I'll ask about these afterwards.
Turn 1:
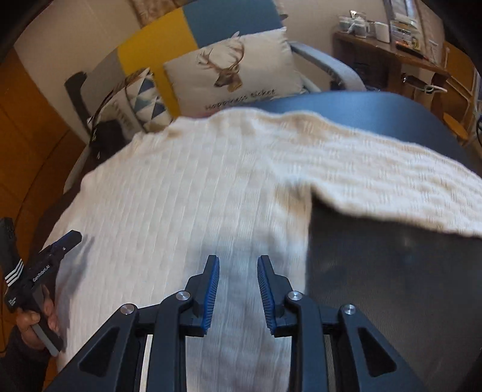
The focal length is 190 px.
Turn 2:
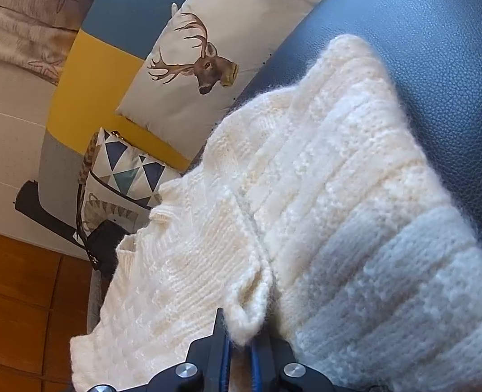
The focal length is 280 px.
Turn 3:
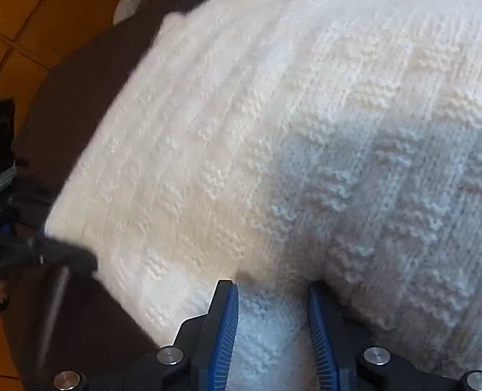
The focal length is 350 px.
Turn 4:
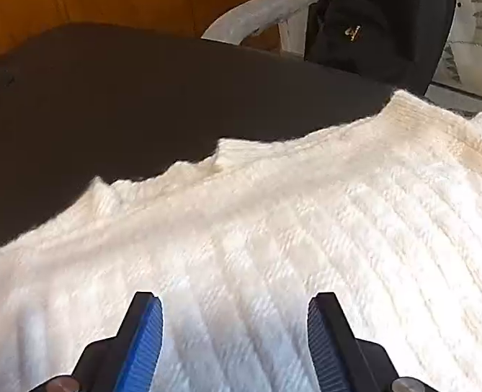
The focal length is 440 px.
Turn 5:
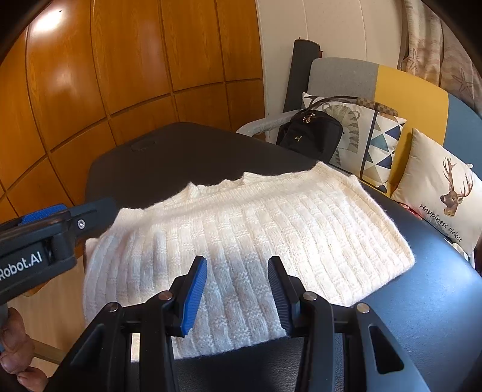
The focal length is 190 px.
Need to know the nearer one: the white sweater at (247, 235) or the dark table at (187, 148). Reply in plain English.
It looks like the white sweater is nearer.
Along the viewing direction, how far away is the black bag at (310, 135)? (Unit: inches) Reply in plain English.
The camera is 25.9 in from the black bag at (310, 135).
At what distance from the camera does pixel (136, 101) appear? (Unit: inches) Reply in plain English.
Close to 28.7 in.
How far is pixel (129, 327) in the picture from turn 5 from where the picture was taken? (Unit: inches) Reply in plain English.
About 2.4 in.
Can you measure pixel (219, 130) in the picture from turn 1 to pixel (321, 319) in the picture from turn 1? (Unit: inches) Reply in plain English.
The distance is about 11.1 in.
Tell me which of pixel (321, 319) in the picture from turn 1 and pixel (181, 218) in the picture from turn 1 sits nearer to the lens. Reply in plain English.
Closer: pixel (321, 319) in the picture from turn 1
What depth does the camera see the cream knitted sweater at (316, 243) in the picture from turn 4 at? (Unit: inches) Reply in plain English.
It's about 9.2 in away.
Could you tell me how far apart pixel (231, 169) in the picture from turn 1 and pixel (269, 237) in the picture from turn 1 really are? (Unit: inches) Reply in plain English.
Straight line: 4.0 in.
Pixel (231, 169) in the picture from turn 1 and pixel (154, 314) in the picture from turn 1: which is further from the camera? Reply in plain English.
Pixel (231, 169) in the picture from turn 1 is further.
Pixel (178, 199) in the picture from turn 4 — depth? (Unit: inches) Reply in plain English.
Close to 11.9 in.
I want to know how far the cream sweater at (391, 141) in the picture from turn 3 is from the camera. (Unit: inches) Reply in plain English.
Roughly 4.0 in from the viewpoint.
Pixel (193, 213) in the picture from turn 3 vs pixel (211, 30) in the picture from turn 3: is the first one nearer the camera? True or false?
true
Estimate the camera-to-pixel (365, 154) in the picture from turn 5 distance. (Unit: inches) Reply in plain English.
Depth: 22.5 in.
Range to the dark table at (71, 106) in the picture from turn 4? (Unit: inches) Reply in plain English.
About 20.8 in.
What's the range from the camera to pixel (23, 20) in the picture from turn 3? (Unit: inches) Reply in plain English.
Looks like 34.4 in.
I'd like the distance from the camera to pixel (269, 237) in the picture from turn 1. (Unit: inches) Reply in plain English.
Depth: 6.7 in.
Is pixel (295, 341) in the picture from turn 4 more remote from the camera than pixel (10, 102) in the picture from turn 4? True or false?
false
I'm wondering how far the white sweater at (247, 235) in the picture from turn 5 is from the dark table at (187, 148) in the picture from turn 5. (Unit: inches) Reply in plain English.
I'd say 17.5 in.
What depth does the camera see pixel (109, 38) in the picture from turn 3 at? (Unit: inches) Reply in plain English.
I'd estimate 21.1 in.
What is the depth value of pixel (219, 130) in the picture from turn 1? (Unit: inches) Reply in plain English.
I'd estimate 10.8 in.
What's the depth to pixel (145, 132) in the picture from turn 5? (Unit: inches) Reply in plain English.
33.7 in or so.
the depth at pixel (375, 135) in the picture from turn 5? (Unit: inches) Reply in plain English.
Close to 20.2 in.
